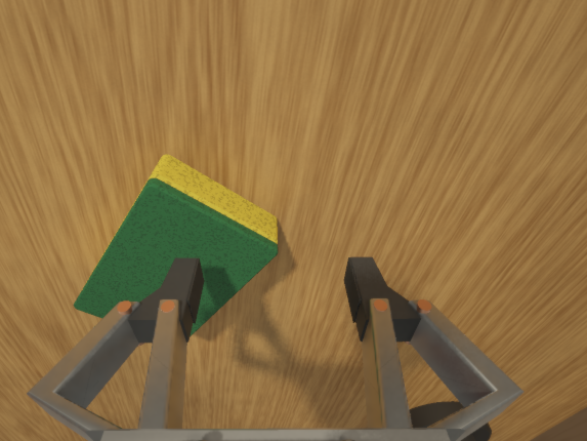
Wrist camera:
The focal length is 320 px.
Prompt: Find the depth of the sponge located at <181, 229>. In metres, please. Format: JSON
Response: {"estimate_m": 0.139}

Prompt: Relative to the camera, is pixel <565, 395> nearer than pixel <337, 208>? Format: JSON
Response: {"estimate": false}

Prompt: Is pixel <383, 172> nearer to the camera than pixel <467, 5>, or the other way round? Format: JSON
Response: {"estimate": "pixel <467, 5>"}

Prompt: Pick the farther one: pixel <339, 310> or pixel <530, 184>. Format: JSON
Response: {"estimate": "pixel <339, 310>"}

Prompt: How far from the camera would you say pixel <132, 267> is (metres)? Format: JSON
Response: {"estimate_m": 0.152}

